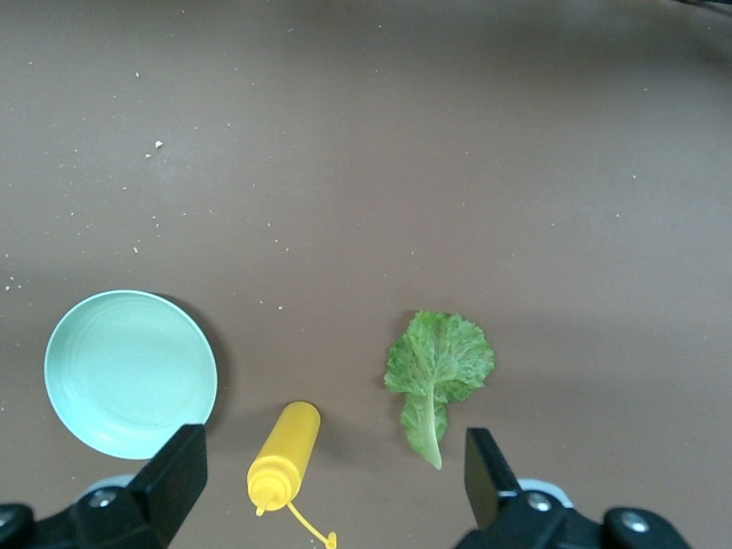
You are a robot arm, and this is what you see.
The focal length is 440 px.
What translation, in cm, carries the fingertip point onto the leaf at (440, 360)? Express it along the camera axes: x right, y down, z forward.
(9.1, 3.4, 33.0)
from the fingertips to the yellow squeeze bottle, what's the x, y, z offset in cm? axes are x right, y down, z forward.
(-6.8, 10.8, 20.9)
